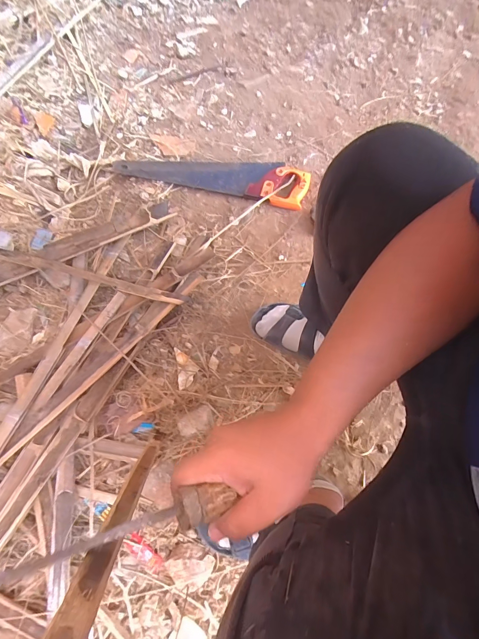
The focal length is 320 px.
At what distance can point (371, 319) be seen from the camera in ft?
0.88

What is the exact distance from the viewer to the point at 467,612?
9.13 inches

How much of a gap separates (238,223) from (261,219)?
2.55 inches

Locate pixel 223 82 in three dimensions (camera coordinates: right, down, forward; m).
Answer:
(-0.055, -0.809, 1.083)

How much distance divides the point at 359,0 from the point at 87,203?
1.39m

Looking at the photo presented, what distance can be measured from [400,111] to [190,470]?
1.21 m

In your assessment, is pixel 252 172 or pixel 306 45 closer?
pixel 252 172

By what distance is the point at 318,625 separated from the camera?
8.79 inches

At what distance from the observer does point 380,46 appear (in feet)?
3.83

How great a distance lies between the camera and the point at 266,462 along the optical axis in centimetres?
24.8

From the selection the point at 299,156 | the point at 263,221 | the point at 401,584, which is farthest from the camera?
the point at 299,156

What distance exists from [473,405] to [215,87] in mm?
1183

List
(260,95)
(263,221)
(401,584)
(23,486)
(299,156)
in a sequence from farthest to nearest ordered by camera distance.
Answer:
(260,95) → (299,156) → (263,221) → (23,486) → (401,584)

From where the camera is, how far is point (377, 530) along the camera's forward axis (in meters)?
0.29

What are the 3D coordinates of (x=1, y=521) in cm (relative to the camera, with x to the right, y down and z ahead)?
(-38.6, 32.8, 51.6)

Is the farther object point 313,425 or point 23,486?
point 23,486

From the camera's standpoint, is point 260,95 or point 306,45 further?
point 306,45

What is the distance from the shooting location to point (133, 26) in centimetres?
121.4

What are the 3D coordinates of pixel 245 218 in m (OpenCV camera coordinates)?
(0.016, -0.265, 0.835)

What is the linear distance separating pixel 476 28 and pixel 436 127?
1.910 feet

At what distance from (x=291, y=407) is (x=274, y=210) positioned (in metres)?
0.69

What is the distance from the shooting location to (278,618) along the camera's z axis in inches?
9.03

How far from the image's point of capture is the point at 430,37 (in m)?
1.16
